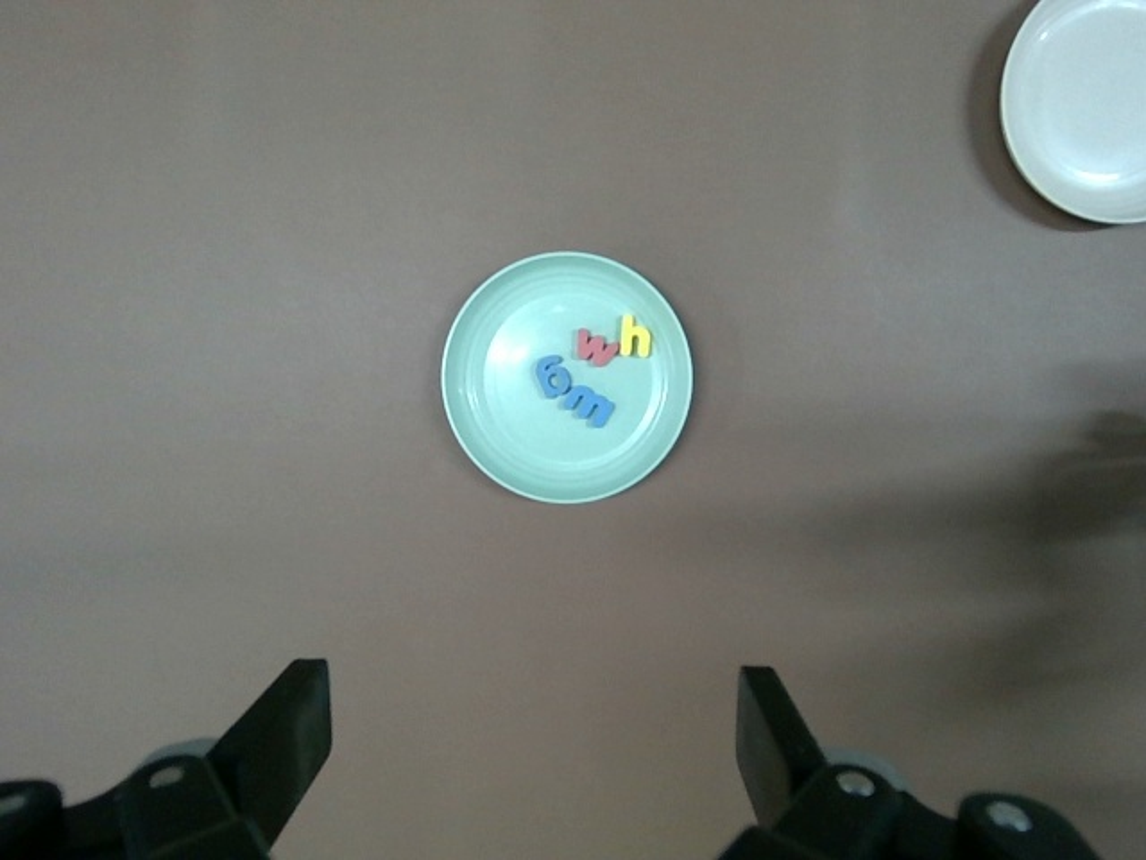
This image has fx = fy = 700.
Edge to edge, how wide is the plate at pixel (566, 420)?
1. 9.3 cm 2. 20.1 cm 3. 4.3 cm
2
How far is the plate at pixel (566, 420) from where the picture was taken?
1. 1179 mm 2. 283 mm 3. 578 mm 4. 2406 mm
3
